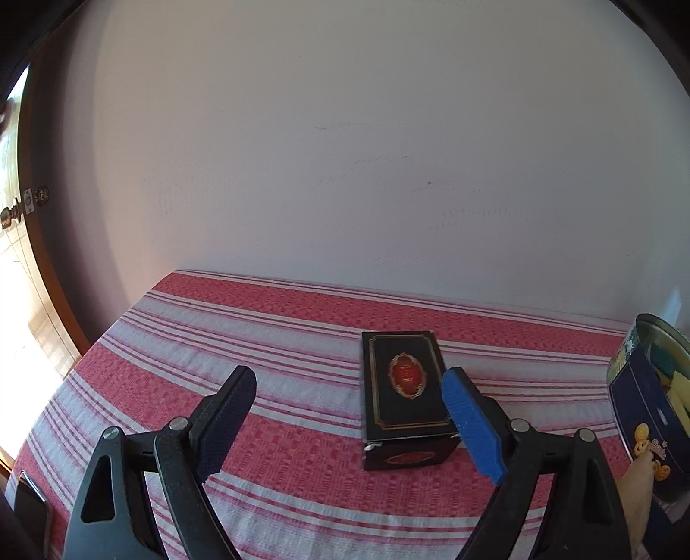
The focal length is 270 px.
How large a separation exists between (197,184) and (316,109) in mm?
182

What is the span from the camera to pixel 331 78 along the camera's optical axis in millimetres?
201

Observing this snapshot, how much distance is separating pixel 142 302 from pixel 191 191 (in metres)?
0.17

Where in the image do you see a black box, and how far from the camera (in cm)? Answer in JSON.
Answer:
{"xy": [403, 387], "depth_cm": 14.6}

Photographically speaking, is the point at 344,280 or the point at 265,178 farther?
the point at 344,280

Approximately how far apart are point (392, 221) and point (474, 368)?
6.92 inches

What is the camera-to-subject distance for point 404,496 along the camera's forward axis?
0.13 meters

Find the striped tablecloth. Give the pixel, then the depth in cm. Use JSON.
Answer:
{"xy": [258, 336], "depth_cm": 24.8}

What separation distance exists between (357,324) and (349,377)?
7.1 cm

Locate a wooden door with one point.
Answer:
[26,241]

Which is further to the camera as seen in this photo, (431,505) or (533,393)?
(533,393)

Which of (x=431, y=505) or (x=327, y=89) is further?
(x=327, y=89)

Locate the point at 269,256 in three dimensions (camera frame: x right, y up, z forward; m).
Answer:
(-0.100, 0.052, 0.328)

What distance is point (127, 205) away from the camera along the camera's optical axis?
0.31m

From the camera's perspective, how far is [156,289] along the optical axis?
1.031ft

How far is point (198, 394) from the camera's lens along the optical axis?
0.602ft

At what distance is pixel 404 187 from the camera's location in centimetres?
25.7

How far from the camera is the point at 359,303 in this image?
0.990ft

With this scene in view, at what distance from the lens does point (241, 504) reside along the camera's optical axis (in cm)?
11.6

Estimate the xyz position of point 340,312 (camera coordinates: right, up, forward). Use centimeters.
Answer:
(-0.8, -1.8, 28.6)
